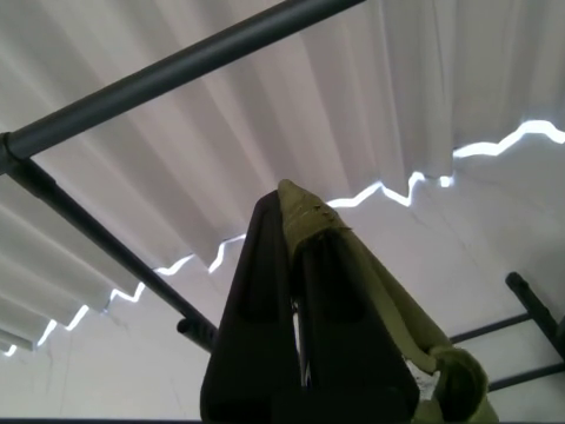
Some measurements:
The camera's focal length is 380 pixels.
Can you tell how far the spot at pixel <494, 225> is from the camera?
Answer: 133.4cm
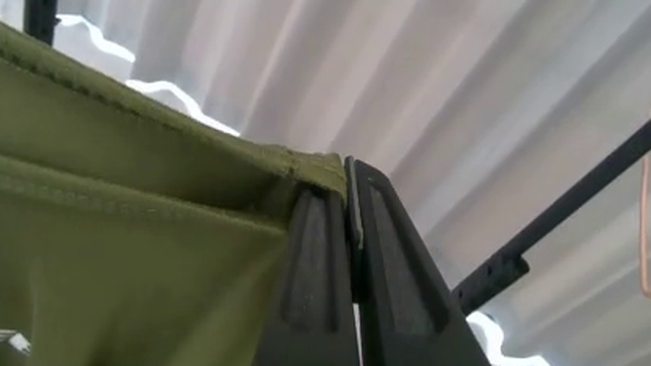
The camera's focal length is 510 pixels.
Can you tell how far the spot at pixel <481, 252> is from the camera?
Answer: 140.8cm
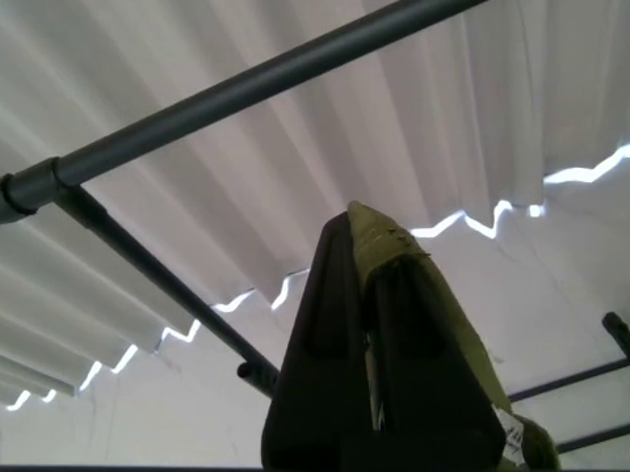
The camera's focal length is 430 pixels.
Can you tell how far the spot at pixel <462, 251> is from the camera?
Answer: 145.0cm
